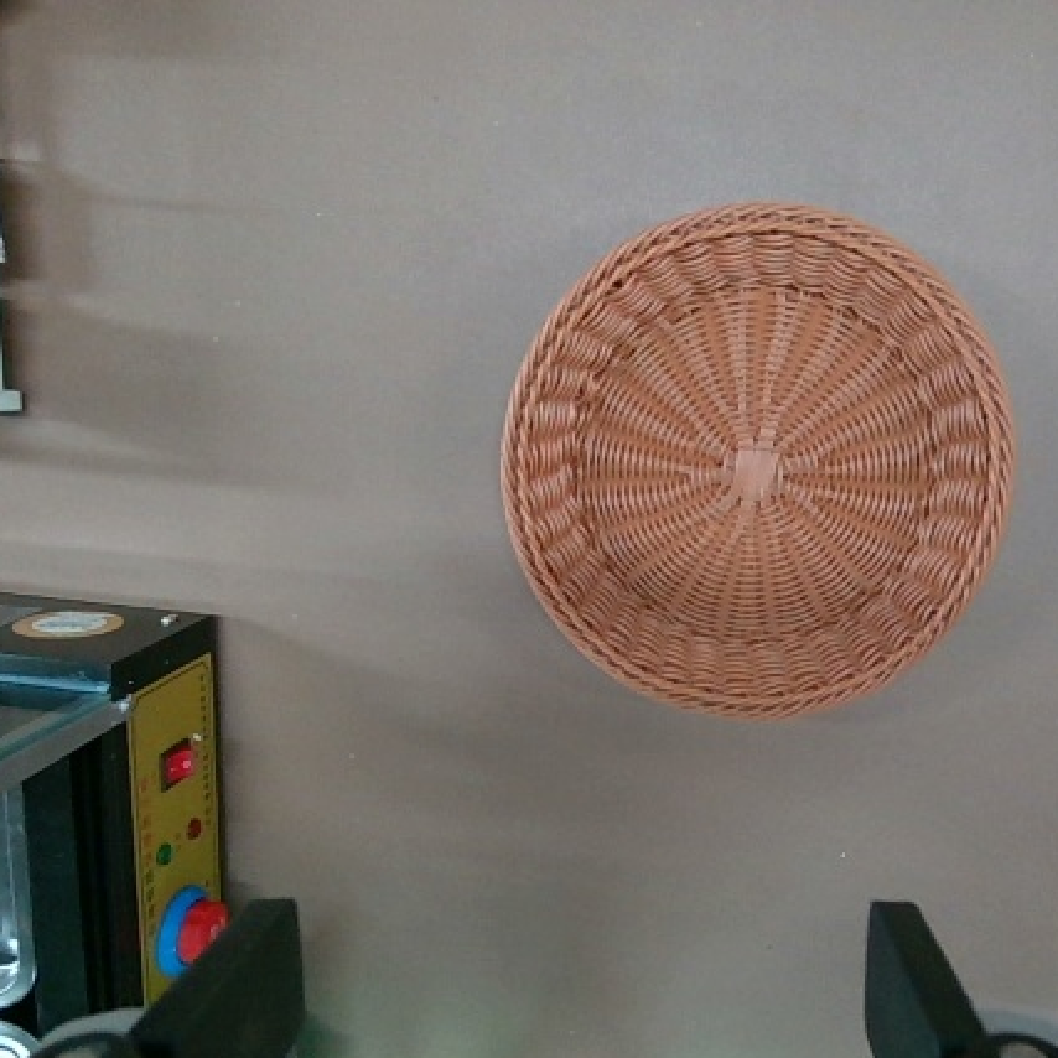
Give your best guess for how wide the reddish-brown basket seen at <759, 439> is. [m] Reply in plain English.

The breadth of the reddish-brown basket seen at <759, 439> is about 0.289 m.

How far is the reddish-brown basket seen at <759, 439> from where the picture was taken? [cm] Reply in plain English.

The reddish-brown basket seen at <759, 439> lies at roughly 58.6 cm from the camera.

